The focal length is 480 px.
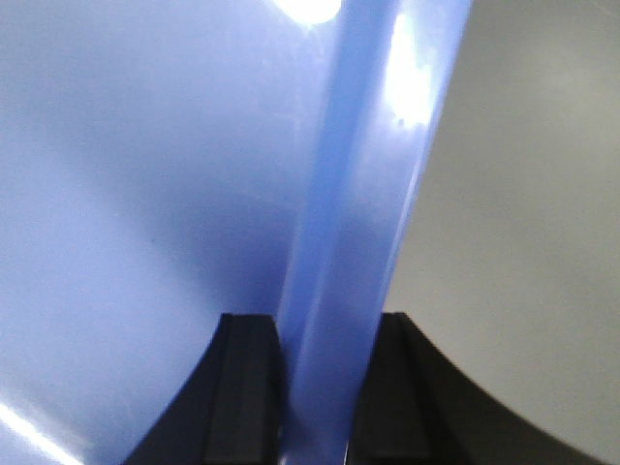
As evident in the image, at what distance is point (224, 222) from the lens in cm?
14.8

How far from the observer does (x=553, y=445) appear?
0.204 ft

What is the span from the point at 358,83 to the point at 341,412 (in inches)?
2.95

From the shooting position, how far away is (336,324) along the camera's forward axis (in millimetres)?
95

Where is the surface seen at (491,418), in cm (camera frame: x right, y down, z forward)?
(2.7, 2.9, 6.9)

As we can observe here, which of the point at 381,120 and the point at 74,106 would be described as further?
the point at 74,106

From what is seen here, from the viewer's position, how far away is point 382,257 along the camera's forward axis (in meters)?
0.100

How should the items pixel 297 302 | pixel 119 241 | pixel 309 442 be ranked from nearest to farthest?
pixel 309 442, pixel 297 302, pixel 119 241

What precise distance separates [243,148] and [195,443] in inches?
3.53

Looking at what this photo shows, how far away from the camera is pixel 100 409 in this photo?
162 mm

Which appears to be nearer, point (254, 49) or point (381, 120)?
point (381, 120)

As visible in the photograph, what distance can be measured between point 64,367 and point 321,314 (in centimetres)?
10.6

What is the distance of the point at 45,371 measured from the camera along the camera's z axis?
0.517 feet

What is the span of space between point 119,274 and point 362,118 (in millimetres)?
94

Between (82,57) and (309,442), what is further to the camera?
(82,57)

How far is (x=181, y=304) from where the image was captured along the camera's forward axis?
0.155m

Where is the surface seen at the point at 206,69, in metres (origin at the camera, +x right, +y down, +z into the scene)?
(-0.028, -0.042, 0.134)

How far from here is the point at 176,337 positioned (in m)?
0.158

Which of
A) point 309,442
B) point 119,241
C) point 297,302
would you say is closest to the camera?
point 309,442

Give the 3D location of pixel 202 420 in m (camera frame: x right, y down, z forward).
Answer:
(-0.016, 0.030, 0.072)

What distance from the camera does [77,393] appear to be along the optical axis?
0.525 ft

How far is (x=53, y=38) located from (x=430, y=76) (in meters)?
0.105

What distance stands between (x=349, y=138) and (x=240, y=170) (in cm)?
3.8
